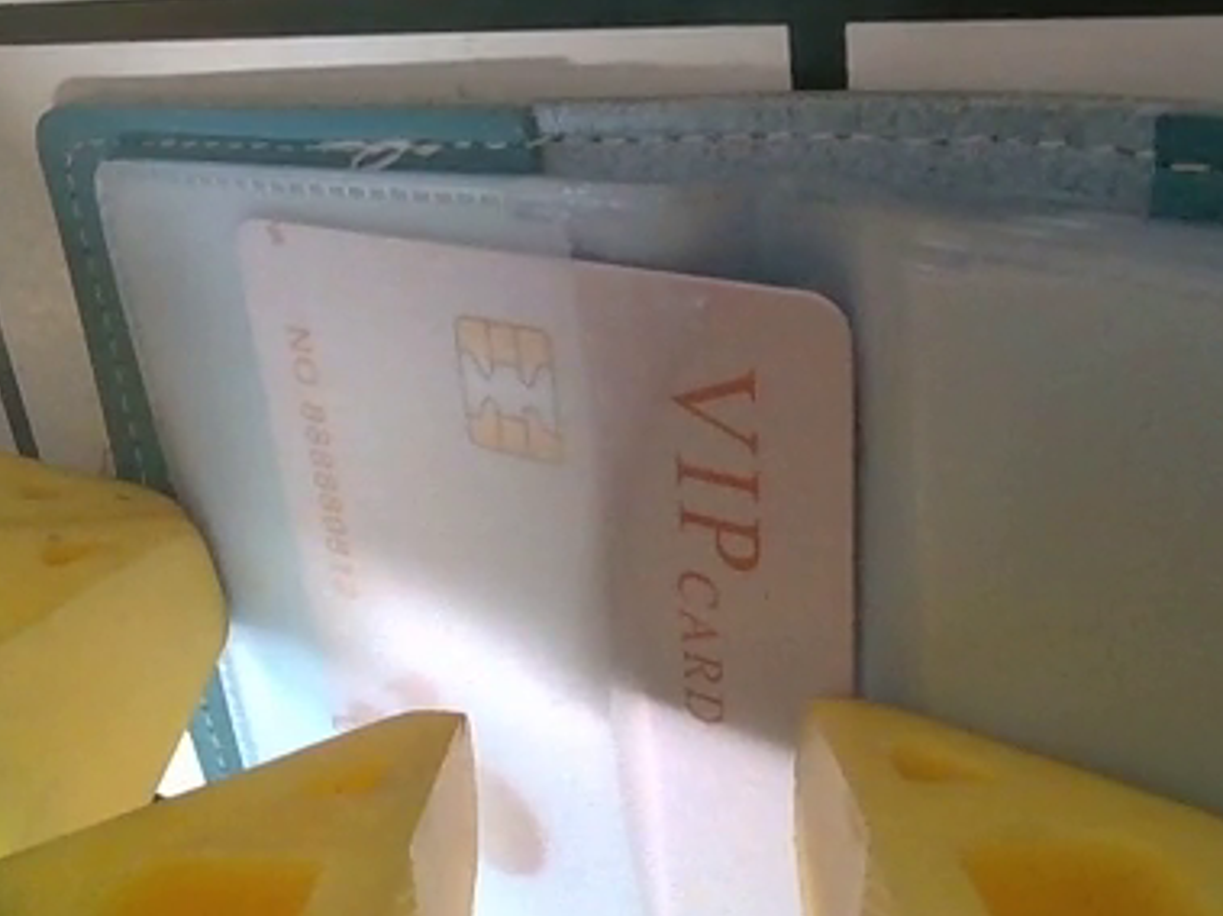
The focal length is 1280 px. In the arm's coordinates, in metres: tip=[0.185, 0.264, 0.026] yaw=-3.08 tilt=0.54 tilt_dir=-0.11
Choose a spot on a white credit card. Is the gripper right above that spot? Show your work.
White credit card: at (566, 475)
Going straight down, the gripper lands at: (696, 696)
Gap right in the picture ≈ -0.011 m
Gap up in the picture ≈ 0.018 m
Picture right, in the arm's axes = (cos(yaw), sin(yaw)) = (cos(-3.08), sin(-3.08)) = (-0.998, -0.062)
Picture up, in the arm's axes = (-sin(yaw), cos(yaw)) = (0.062, -0.998)
Move = gap right × picture right + gap up × picture up = -0.011 × (-0.998, -0.062) + 0.018 × (0.062, -0.998) = (0.012, -0.017) m
Target = tip + move = (0.185, 0.264) + (0.012, -0.017) = (0.197, 0.247) m
Length of the move = √(0.012² + (-0.017)²) = 0.021 m
Lined up (within 0.02 m)? 0.021 ≥ 0.02, so no
